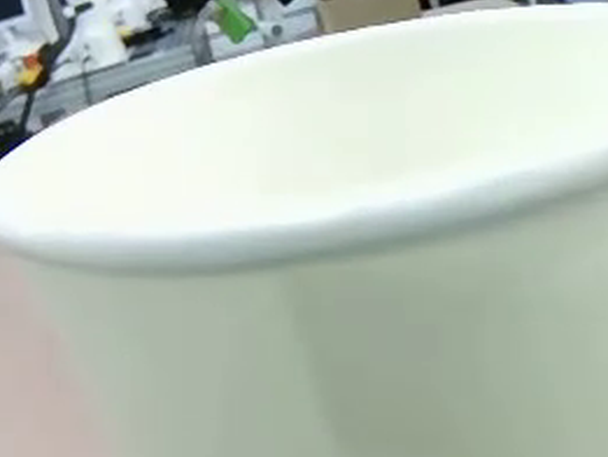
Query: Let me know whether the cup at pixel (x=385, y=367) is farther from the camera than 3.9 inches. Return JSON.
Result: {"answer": false}
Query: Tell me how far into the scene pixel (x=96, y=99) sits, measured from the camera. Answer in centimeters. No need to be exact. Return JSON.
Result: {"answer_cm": 243}
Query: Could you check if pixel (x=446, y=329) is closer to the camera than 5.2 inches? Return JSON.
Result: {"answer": true}
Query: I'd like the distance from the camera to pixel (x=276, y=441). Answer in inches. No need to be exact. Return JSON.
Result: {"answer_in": 3}
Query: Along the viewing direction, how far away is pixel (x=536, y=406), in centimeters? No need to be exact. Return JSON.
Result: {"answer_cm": 7}
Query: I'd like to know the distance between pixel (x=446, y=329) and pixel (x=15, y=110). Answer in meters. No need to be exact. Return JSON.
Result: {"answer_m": 2.49}
